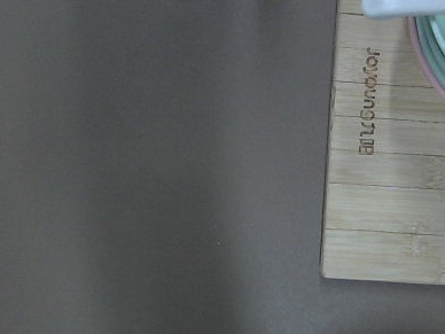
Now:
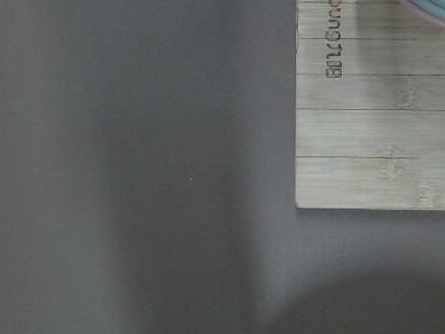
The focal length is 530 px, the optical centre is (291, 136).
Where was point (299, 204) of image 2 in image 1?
[326, 275]
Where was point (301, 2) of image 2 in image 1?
[338, 82]
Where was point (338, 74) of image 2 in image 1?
[371, 151]
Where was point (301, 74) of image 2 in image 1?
[334, 149]
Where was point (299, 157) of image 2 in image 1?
[328, 229]
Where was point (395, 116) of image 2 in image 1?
[421, 194]
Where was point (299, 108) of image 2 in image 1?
[331, 182]
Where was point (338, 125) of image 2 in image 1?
[367, 200]
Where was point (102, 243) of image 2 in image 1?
[126, 303]
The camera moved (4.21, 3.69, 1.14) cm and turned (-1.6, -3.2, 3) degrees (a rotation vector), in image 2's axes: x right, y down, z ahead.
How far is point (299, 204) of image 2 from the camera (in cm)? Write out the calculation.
Match in image 1: (326, 275)
Lens distortion: small
With the camera's turn undone = (326, 275) rotated by (1.6, 3.2, -3) degrees = (362, 257)
Shift in x = 362 − 299 = 63 px
Pixels from centre = 362 − 291 = 71 px
Depth = (focal length × move right − pixels from centre × move ahead) ÷ shift = (530 × 4.21 − 71 × 1.14) ÷ 63 = (2231.3 − 80.94) ÷ 63 = 2150.36 ÷ 63 = 34.1 cm
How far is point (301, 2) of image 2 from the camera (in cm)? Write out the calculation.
Match in image 1: (338, 82)
Lens distortion: small
With the camera's turn undone = (338, 82) rotated by (1.6, 3.2, -3) degrees = (365, 63)
Shift in x = 365 − 301 = 64 px
Pixels from centre = 365 − 291 = 74 px
Depth = (focal length × move right − pixels from centre × move ahead) ÷ shift = (530 × 4.21 − 74 × 1.14) ÷ 64 = (2231.3 − 84.36) ÷ 64 = 2146.94 ÷ 64 = 33.5 cm
